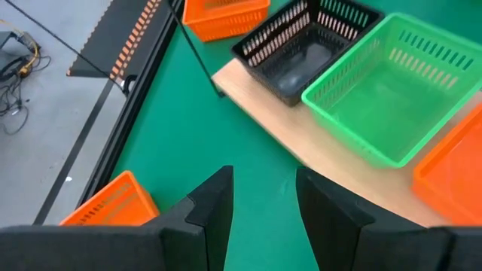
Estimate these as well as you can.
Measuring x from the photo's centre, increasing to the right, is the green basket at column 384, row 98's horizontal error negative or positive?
Positive
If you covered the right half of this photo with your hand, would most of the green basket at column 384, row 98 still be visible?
No
